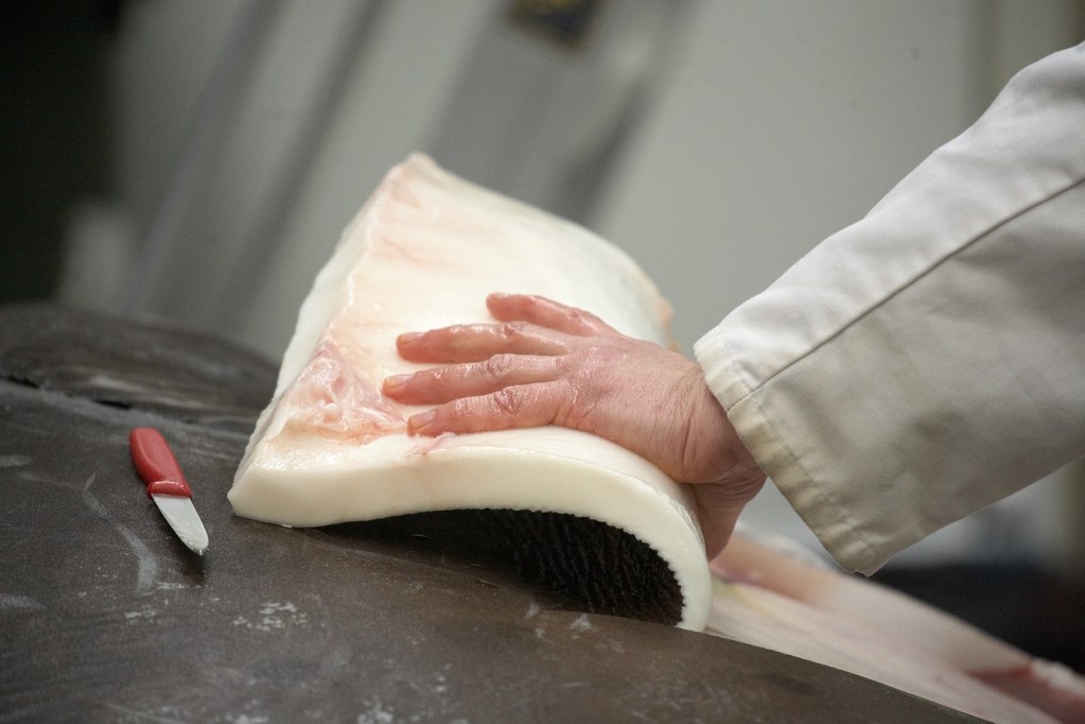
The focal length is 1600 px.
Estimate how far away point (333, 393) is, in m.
0.977
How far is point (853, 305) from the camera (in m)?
0.942
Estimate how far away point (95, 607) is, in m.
0.822
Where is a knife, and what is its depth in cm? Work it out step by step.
Location: (168, 486)
Endpoints: (137, 428), (202, 555)
Size in the image = sqrt((202 - 137)**2 + (555 - 428)**2) = 143 px
Physical size ~ 8.5 cm
Depth = focal length * physical size / size in the image = 1600 * 8.5 / 143 = 95.1 cm
